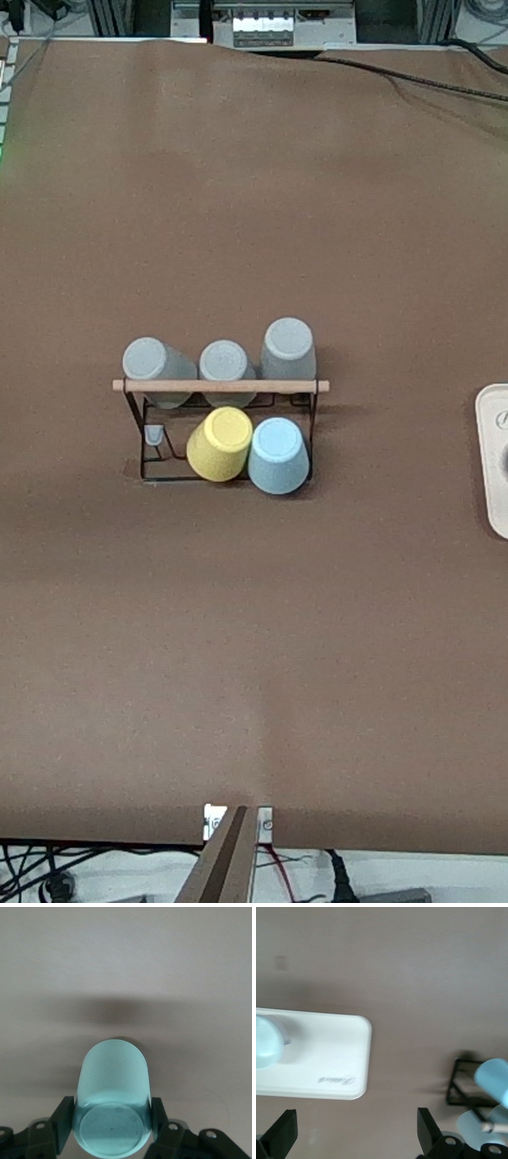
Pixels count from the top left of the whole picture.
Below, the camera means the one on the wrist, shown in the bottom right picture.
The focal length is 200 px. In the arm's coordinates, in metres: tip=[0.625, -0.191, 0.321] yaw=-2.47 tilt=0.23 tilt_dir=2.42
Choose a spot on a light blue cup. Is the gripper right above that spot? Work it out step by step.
Light blue cup: at (503, 1083)
Where the gripper would land: (360, 1019)
Offset right in the picture ≈ 0.261 m
Offset up in the picture ≈ -0.093 m
Picture right, in the arm's axes = (cos(yaw), sin(yaw)) = (cos(-2.47), sin(-2.47)) = (-0.783, -0.622)
Picture up, in the arm's axes = (-sin(yaw), cos(yaw)) = (0.622, -0.783)
Move = offset right * picture right + offset up * picture up = 0.261 * (-0.783, -0.622) + (-0.093) * (0.622, -0.783) = (-0.262, -0.090) m
Goal = tip + move = (0.625, -0.191) + (-0.262, -0.090) = (0.363, -0.281) m
Length of the move = sqrt((-0.262)^2 + (-0.090)^2) = 0.277 m
Lined up (within 0.02 m)? 0.277 >= 0.02, so no
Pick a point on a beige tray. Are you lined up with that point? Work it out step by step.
Beige tray: at (317, 1075)
Where the gripper would land: (360, 1019)
Offset right in the picture ≈ -0.112 m
Offset up in the picture ≈ -0.142 m
Picture right, in the arm's axes = (cos(yaw), sin(yaw)) = (cos(-2.47), sin(-2.47)) = (-0.783, -0.622)
Picture up, in the arm's axes = (-sin(yaw), cos(yaw)) = (0.622, -0.783)
Move = offset right * picture right + offset up * picture up = -0.112 * (-0.783, -0.622) + (-0.142) * (0.622, -0.783) = (-0.001, 0.181) m
Goal = tip + move = (0.625, -0.191) + (-0.001, 0.181) = (0.624, -0.010) m
Length of the move = sqrt((-0.001)^2 + 0.181^2) = 0.181 m
Lined up (within 0.02 m)? 0.181 >= 0.02, so no
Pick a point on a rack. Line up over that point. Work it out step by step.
Rack: at (458, 1088)
Where the gripper would land: (360, 1019)
Offset right in the picture ≈ 0.233 m
Offset up in the picture ≈ -0.167 m
Picture right, in the arm's axes = (cos(yaw), sin(yaw)) = (cos(-2.47), sin(-2.47)) = (-0.783, -0.622)
Picture up, in the arm's axes = (-sin(yaw), cos(yaw)) = (0.622, -0.783)
Move = offset right * picture right + offset up * picture up = 0.233 * (-0.783, -0.622) + (-0.167) * (0.622, -0.783) = (-0.286, -0.014) m
Goal = tip + move = (0.625, -0.191) + (-0.286, -0.014) = (0.339, -0.205) m
Length of the move = sqrt((-0.286)^2 + (-0.014)^2) = 0.286 m
Lined up before moving (within 0.02 m)? 0.286 >= 0.02, so no
